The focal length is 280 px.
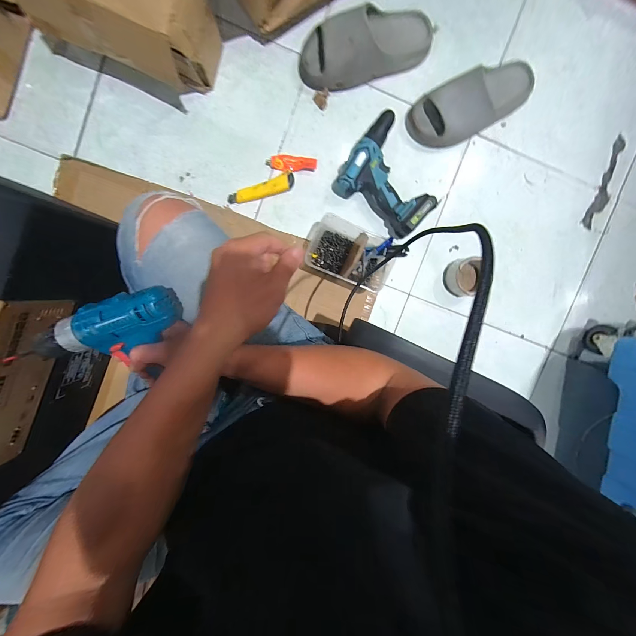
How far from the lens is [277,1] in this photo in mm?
546

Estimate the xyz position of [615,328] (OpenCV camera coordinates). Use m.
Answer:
(0.693, 0.025, 0.649)

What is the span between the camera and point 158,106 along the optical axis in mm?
610

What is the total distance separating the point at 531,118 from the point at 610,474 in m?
0.824

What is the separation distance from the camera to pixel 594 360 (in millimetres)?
697

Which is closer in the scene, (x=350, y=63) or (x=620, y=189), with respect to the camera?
(x=350, y=63)

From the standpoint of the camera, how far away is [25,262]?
0.369 meters

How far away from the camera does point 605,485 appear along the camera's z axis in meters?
0.612

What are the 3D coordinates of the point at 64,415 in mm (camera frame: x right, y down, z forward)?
(-522, 201, 574)

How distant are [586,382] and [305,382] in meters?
0.776

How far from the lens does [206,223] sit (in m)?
0.443

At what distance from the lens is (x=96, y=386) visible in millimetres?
642

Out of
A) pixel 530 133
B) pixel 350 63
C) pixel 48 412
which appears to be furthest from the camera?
pixel 530 133

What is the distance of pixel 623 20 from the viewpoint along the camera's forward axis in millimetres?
652

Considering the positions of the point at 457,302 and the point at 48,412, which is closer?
the point at 48,412

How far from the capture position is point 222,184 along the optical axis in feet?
2.082

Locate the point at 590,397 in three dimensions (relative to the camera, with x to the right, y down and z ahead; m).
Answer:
(0.680, 0.199, 0.695)

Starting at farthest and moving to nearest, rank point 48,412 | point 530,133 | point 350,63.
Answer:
point 530,133, point 350,63, point 48,412

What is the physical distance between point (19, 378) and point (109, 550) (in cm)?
35.7

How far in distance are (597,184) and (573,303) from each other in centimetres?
29.5

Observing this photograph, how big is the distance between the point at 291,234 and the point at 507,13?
0.707m

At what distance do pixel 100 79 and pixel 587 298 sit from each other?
1.243 meters
